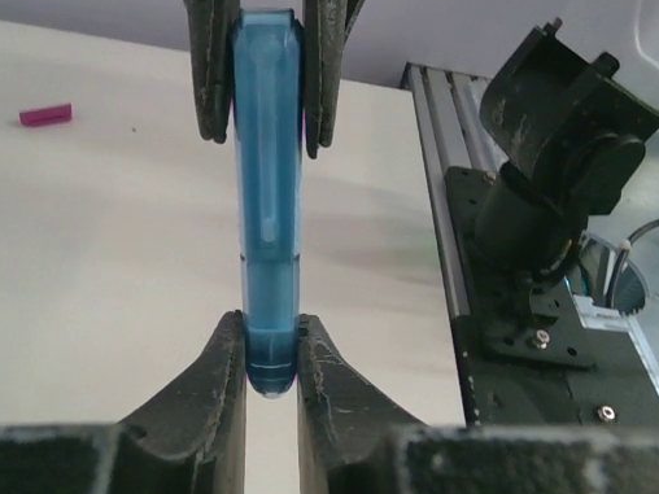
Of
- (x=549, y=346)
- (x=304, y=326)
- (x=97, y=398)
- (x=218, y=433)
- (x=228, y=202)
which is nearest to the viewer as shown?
(x=218, y=433)

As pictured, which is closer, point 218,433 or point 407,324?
point 218,433

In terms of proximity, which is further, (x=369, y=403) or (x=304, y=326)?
(x=304, y=326)

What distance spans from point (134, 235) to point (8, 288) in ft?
0.277

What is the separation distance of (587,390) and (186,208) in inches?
11.12

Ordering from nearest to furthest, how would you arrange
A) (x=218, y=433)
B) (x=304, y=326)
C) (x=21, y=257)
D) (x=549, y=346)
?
(x=218, y=433)
(x=304, y=326)
(x=21, y=257)
(x=549, y=346)

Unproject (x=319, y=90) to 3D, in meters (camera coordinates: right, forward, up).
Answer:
(-0.002, 0.102, 0.028)

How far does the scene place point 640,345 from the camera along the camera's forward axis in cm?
37.8

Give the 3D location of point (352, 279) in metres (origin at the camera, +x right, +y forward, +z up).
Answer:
(0.014, 0.374, -0.022)

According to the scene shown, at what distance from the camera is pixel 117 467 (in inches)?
1.47

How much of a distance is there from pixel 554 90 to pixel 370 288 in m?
0.158

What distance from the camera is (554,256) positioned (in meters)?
0.379

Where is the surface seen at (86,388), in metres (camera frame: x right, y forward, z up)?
(-0.125, 0.274, -0.073)

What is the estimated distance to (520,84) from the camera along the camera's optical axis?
1.093 feet

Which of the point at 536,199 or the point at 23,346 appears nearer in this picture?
the point at 23,346

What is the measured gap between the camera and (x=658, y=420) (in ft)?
1.083

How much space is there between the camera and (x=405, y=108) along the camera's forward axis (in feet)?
1.870

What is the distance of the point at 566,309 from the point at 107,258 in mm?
300

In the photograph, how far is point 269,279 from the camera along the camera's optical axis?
0.377ft

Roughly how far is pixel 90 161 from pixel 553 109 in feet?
1.039

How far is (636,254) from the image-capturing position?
457mm

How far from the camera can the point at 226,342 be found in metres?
0.119

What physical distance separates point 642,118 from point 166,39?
19.48 inches
